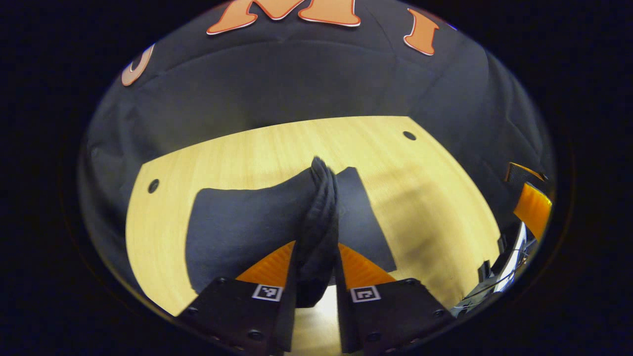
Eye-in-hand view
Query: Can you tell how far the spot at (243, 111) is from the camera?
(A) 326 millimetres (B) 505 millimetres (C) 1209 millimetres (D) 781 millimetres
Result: A
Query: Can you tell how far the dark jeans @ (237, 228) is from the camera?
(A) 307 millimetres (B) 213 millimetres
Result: B
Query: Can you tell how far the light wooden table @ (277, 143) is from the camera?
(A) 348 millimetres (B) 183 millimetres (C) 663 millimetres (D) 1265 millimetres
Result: A
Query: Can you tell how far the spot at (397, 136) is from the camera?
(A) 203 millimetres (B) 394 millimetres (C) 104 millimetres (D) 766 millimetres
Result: B
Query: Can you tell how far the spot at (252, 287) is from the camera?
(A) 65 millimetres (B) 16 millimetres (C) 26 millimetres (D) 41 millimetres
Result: A
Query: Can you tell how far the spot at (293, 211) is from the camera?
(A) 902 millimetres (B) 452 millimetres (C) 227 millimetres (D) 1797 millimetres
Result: C
